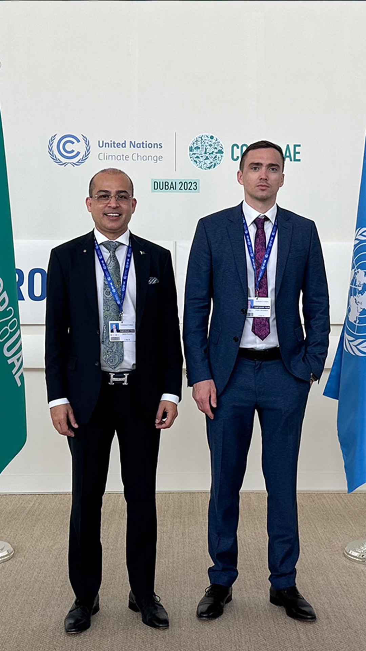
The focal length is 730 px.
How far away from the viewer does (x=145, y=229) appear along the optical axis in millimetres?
4477

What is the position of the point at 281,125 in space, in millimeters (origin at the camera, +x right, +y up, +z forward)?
(596, 1208, 4434)

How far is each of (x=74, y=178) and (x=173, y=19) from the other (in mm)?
1104

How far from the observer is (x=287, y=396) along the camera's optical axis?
9.36ft

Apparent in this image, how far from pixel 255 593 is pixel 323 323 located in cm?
120

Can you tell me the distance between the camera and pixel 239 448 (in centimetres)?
293

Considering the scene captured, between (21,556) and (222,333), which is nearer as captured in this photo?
(222,333)

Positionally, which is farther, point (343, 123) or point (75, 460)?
point (343, 123)

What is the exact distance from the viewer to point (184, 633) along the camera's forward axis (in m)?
2.77

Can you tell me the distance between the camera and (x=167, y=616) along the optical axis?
2854mm

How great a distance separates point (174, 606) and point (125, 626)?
0.87ft

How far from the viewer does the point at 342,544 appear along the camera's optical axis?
3754 mm

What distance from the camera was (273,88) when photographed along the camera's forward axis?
4406mm

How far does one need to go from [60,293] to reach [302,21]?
8.64ft

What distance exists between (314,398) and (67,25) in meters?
2.71

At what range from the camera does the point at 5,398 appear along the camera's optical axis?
3.05 metres

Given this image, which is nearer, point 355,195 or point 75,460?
point 75,460

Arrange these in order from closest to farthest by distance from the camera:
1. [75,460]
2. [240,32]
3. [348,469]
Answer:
[75,460], [348,469], [240,32]

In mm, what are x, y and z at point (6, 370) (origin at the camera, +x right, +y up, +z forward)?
(-735, -186, 3051)

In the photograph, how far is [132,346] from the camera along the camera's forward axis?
2.74m

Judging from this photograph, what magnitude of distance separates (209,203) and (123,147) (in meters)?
0.62

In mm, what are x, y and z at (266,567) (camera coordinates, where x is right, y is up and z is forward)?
(390, -1132, 3428)

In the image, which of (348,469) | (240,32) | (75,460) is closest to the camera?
(75,460)
